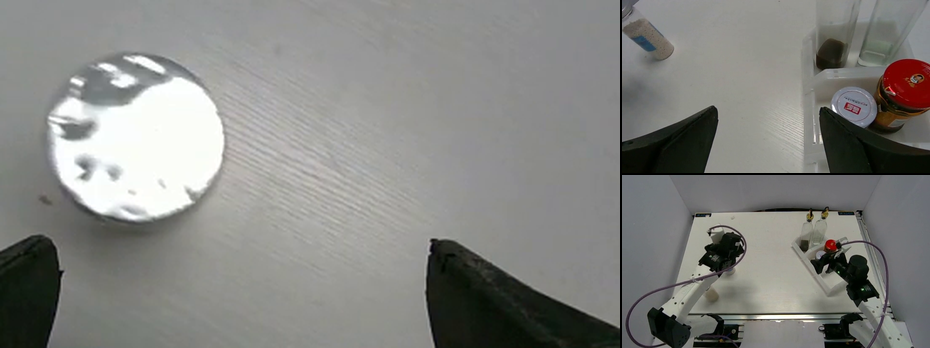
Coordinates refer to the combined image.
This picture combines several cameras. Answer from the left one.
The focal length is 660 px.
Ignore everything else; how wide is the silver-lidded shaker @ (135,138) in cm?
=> 5.6 cm
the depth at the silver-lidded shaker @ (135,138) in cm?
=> 21.4 cm
